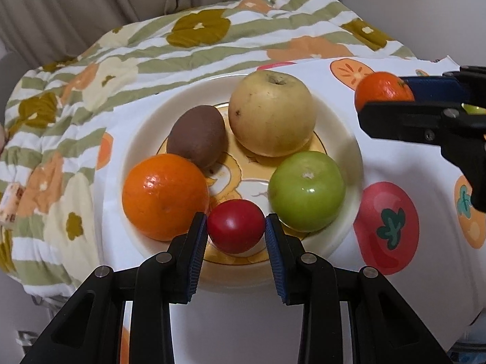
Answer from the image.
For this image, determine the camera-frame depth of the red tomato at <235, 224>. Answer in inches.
4.1 inches
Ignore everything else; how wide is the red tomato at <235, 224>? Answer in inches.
1.2 inches
